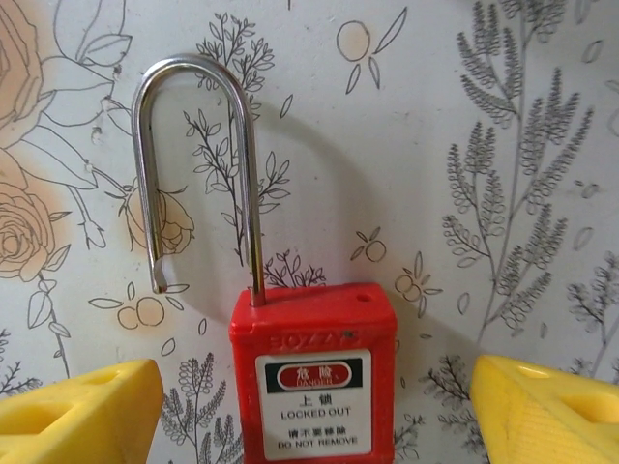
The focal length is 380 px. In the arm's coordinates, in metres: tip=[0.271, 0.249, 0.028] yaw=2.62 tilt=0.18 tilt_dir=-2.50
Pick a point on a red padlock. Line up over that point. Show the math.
Red padlock: pixel (314, 348)
Where the gripper would land: (317, 375)
Error right in the picture ≈ -0.002 m
Error up in the picture ≈ 0.011 m
Picture right, in the arm's axes = (cos(yaw), sin(yaw)) = (cos(2.62), sin(2.62)) = (-0.867, 0.498)
Picture up, in the arm's axes = (-sin(yaw), cos(yaw)) = (-0.498, -0.867)
Move = error right * picture right + error up * picture up = -0.002 * (-0.867, 0.498) + 0.011 * (-0.498, -0.867) = (-0.004, -0.011) m
Target = tip + move = (0.271, 0.249) + (-0.004, -0.011) = (0.267, 0.238) m
Length of the move = sqrt((-0.004)^2 + (-0.011)^2) = 0.012 m
Already lined up (within 0.02 m)? 0.012 < 0.02, so yes
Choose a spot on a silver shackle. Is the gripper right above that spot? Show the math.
Silver shackle: pixel (184, 62)
Where the gripper would land: (317, 375)
Error right in the picture ≈ -0.029 m
Error up in the picture ≈ 0.074 m
Picture right, in the arm's axes = (cos(yaw), sin(yaw)) = (cos(2.62), sin(2.62)) = (-0.867, 0.498)
Picture up, in the arm's axes = (-sin(yaw), cos(yaw)) = (-0.498, -0.867)
Move = error right * picture right + error up * picture up = -0.029 * (-0.867, 0.498) + 0.074 * (-0.498, -0.867) = (-0.012, -0.079) m
Target = tip + move = (0.271, 0.249) + (-0.012, -0.079) = (0.259, 0.170) m
Length of the move = sqrt((-0.012)^2 + (-0.079)^2) = 0.080 m
Lined up (within 0.02 m)? 0.080 >= 0.02, so no
